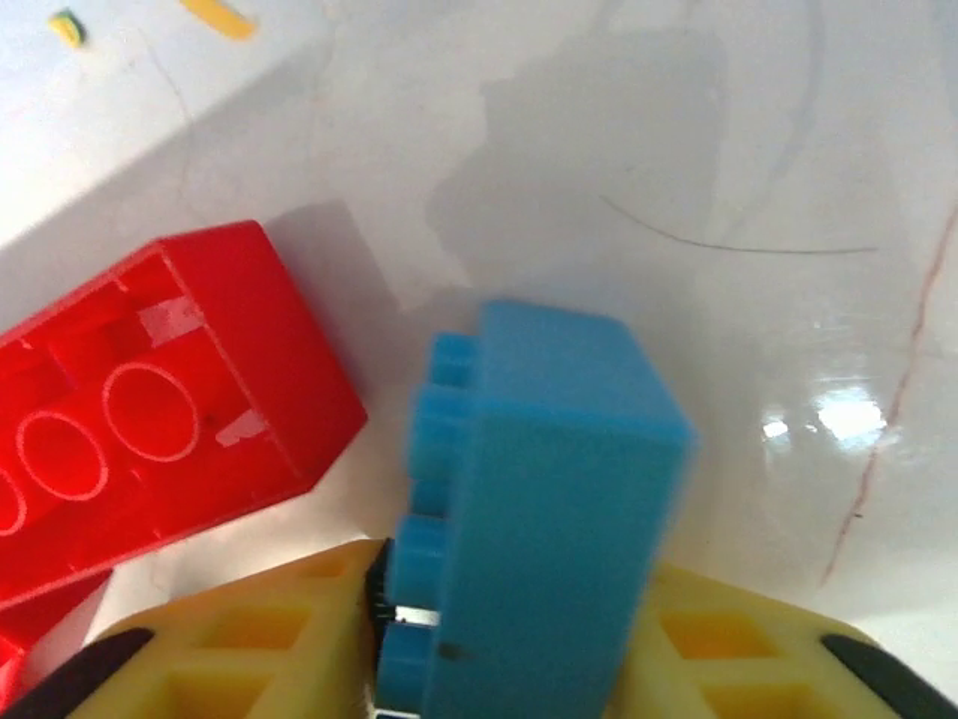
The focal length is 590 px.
So that the arms' paths don't cross, which object should the left-hand arm in the image handle, the red brick at (151,406) or the blue brick at (547,511)?
[A] the blue brick
[B] the red brick
B
If the red brick at (151,406)'s image x-coordinate (increasing rightward) were mistakenly reported using the blue brick at (547,511)'s, would the value be too large or too small?
[A] too small
[B] too large
B
